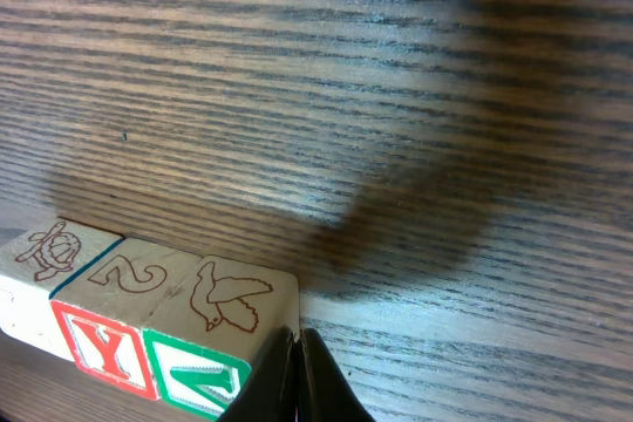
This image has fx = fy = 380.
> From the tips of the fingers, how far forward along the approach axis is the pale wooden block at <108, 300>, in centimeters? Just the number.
0.7
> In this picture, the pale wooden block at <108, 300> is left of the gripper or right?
left
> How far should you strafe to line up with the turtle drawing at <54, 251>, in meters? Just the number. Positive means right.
-0.073
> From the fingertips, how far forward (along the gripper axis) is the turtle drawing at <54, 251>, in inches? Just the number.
1.0
